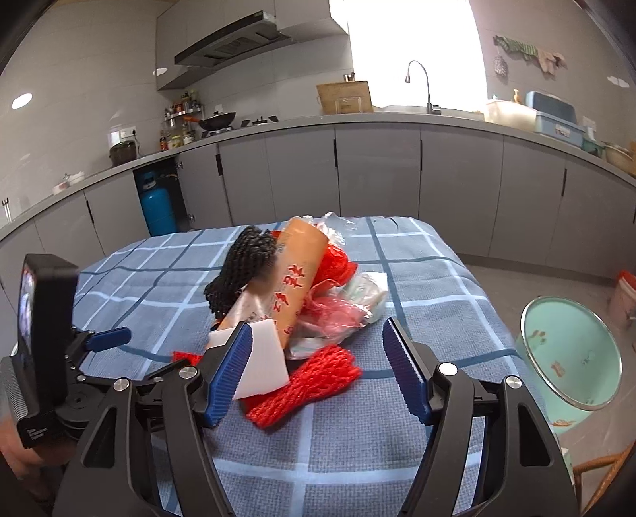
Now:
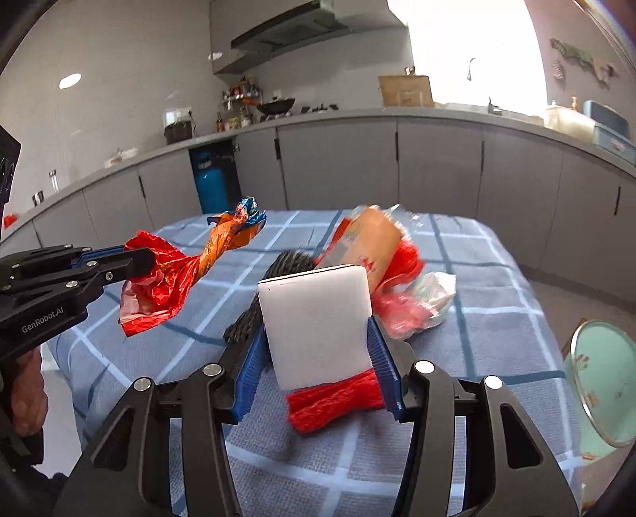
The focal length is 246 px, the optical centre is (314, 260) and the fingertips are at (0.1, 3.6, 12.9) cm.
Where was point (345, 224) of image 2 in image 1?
[276, 236]
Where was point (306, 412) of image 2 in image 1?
[262, 409]
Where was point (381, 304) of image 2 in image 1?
[314, 307]
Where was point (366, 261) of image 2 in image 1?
[295, 268]
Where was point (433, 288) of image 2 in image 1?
[367, 287]
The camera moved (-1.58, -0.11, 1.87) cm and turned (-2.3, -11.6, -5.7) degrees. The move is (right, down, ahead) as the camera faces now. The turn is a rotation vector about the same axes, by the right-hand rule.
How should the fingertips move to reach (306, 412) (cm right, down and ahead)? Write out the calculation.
Match in image 1: (262, 409)
Lens distortion: too large to triangulate
Depth by eye: about 15.6 cm
Right of the camera: about -0.6 cm
Down from the camera: about 11.1 cm
Offset = (right, down, depth) - fingertips = (-0.6, 11.1, 15.6) - (0.1, 3.6, 12.9) = (-0.7, 7.5, 2.7) cm
Between the fingers? no
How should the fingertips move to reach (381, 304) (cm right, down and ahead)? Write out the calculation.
Match in image 1: (314, 307)
Lens distortion: too large to triangulate
Depth by eye: about 20.6 cm
Right of the camera: about 5.8 cm
Down from the camera: about 3.7 cm
Offset = (right, down, depth) - fingertips = (5.8, 3.7, 20.6) - (0.1, 3.6, 12.9) = (5.7, 0.1, 7.7) cm
Between the fingers? no
